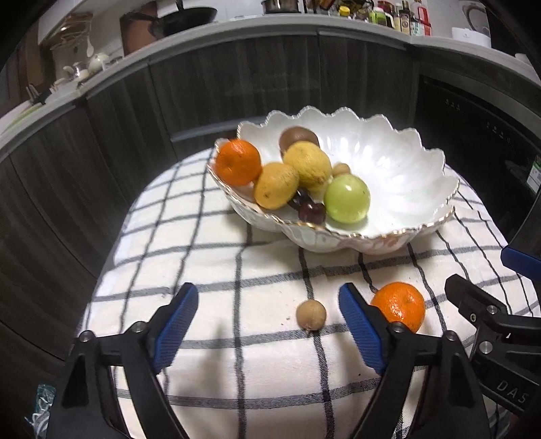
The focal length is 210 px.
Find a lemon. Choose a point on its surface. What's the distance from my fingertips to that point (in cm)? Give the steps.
Where the fingertips would meet: at (267, 283), depth ≈ 13.1 cm
Lemon: at (277, 185), depth ≈ 18.0 cm
Ahead = object depth - fingertip depth = 18.0 - 13.1 = 4.9 cm
Right of the fingertips ≈ 0.8 cm
Down from the fingertips ≈ -7.3 cm
Distance = sqrt(ahead^2 + right^2 + down^2) = sqrt(4.9^2 + 0.8^2 + (-7.3)^2) = 8.8 cm
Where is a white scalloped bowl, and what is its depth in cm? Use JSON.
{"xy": [412, 192], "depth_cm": 21.3}
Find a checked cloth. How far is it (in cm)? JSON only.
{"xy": [245, 374], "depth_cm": 12.1}
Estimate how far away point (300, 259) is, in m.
0.189
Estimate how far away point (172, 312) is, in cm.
7.6
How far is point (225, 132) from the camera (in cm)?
71.1
